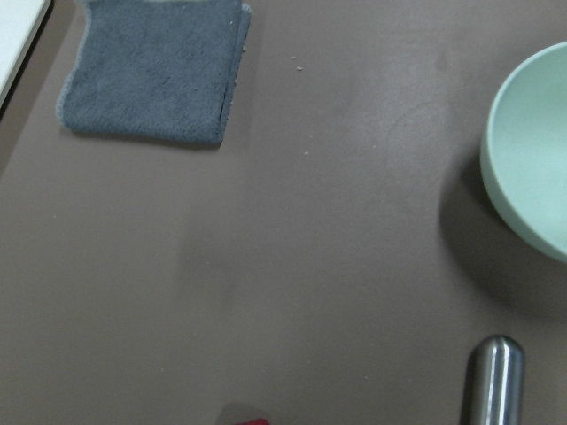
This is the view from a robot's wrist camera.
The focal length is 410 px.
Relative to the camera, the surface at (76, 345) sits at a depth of 0.264 m.
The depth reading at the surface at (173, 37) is 0.307 m.
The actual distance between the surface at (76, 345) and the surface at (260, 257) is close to 0.131 m.
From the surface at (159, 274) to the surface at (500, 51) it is 0.285 m.
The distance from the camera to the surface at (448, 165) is 0.273 m.
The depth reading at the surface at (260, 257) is 0.268 m.
